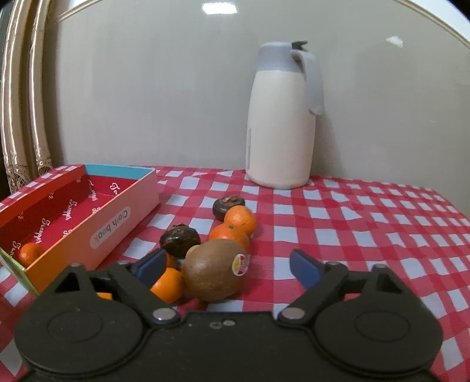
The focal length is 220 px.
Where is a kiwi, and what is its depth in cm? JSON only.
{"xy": [216, 267], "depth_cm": 15.6}
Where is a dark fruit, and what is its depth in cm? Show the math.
Position in the image: (222, 204)
Opposite edges: (213, 215), (239, 196)
Size in pixels = √((239 − 213)² + (215 − 196)²) = 32 px
Real size ≈ 4.2 cm
Depth = focal length × real size ÷ size in pixels = 220 × 4.2 ÷ 32 = 28.9 cm
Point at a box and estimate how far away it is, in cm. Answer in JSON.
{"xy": [77, 211], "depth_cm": 29.5}
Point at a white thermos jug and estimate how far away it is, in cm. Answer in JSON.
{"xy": [286, 100], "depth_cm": 32.1}
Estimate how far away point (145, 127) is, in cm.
51.8
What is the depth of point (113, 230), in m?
0.22
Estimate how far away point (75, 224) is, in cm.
26.0
